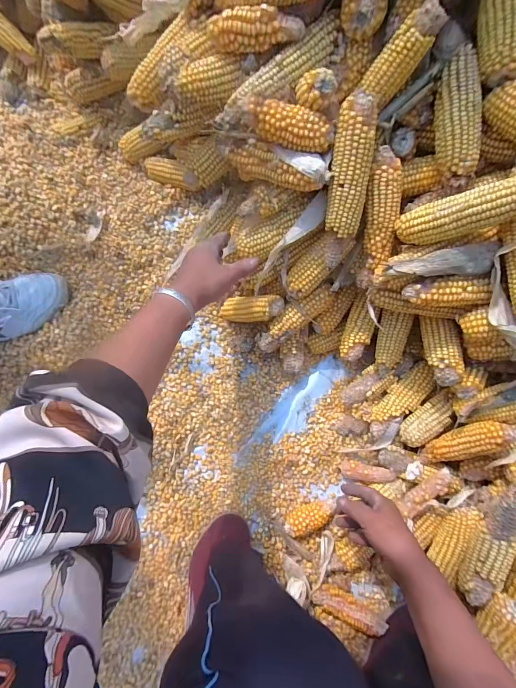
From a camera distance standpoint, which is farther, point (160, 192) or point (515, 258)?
point (160, 192)

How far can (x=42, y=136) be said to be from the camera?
0.653 metres

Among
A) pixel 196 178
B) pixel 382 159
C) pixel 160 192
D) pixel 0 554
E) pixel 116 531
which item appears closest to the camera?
pixel 0 554

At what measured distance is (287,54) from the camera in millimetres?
386

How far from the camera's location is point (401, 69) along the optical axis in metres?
0.367

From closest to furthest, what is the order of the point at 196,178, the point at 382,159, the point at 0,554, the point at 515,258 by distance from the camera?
the point at 0,554
the point at 515,258
the point at 382,159
the point at 196,178

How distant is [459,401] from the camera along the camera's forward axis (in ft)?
1.662

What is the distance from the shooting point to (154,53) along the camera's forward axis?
45.0 centimetres

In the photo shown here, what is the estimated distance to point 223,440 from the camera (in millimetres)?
619

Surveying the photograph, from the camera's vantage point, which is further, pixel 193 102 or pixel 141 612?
pixel 141 612

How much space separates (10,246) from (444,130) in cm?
69.2

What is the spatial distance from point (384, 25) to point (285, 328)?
39.8cm

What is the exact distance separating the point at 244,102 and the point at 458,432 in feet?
1.754

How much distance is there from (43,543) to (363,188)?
17.77 inches

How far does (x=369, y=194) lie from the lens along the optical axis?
1.420 feet

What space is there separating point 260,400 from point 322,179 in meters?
0.395

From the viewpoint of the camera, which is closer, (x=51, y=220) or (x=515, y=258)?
(x=515, y=258)

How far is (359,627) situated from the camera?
55.8cm

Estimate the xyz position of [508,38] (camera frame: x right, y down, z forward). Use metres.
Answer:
(0.261, -0.318, 0.344)

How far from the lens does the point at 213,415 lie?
2.038 feet

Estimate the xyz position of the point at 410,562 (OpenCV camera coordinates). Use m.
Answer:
(0.174, 0.249, 0.377)

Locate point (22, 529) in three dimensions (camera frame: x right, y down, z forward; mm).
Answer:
(-117, 93, 165)

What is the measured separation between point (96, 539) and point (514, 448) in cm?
55.2
